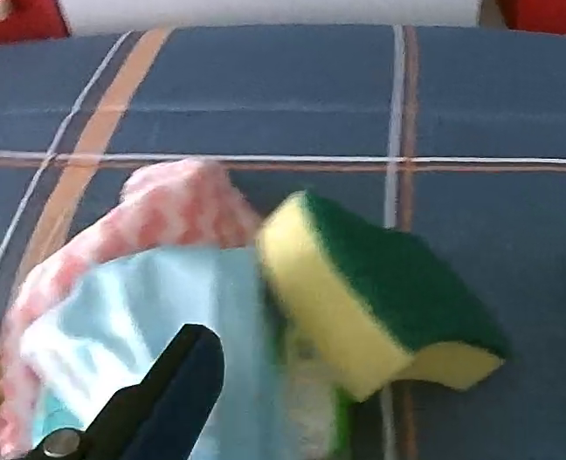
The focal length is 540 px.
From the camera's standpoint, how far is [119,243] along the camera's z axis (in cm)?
21.7

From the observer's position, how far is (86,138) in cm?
35.6

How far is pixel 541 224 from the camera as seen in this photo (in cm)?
26.4

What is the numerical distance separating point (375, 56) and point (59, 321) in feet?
0.98

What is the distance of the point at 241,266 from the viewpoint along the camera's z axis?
15.7 centimetres

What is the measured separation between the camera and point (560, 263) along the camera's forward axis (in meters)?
0.25

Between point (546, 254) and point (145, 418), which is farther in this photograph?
point (546, 254)

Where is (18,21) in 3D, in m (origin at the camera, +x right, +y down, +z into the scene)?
(-0.297, -0.207, 0.498)

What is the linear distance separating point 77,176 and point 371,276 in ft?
0.78

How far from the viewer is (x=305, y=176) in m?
0.31

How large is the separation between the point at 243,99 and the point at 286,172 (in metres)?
0.07

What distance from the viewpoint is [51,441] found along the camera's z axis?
0.08 metres

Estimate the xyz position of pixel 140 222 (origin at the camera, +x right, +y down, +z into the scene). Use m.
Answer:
(-0.061, -0.002, 0.222)

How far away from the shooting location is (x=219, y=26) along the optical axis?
424mm

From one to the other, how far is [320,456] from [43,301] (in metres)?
0.12

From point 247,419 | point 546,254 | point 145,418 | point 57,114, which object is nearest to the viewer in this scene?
point 145,418

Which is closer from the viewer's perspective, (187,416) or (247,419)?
(187,416)

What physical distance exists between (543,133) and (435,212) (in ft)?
0.32

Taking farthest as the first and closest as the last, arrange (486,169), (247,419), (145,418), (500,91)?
(500,91) > (486,169) > (247,419) > (145,418)

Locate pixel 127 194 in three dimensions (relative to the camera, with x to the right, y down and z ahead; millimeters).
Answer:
(-91, -19, 303)

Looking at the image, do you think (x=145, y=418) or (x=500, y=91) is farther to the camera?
(x=500, y=91)

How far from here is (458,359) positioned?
0.19 m
